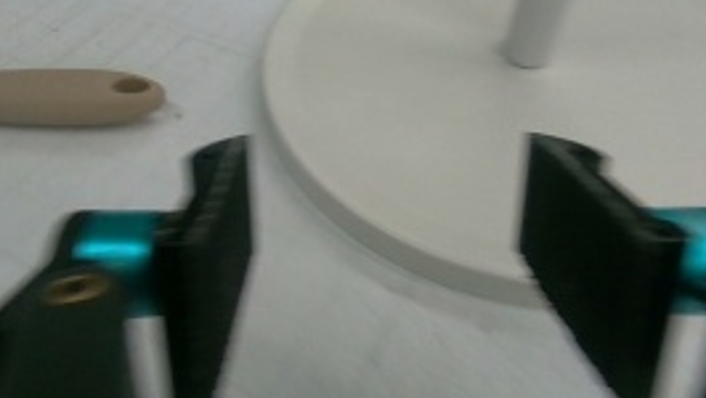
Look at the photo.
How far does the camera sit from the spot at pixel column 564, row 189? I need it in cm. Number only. 9.1
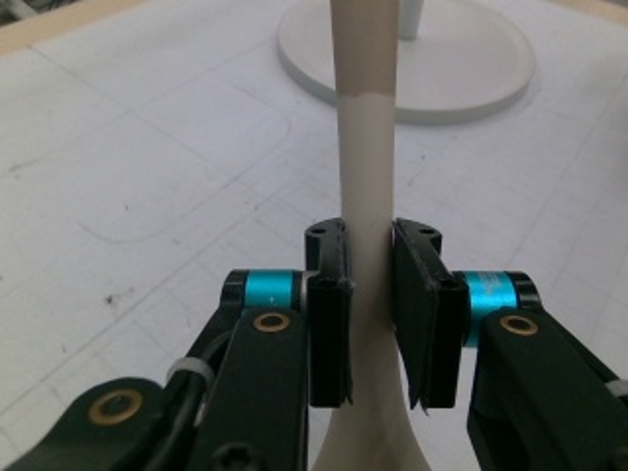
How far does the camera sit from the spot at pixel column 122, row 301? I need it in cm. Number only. 20.1
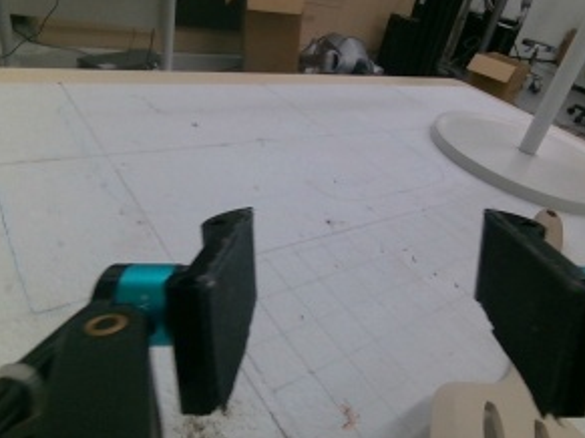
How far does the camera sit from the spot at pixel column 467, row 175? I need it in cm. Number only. 39.9
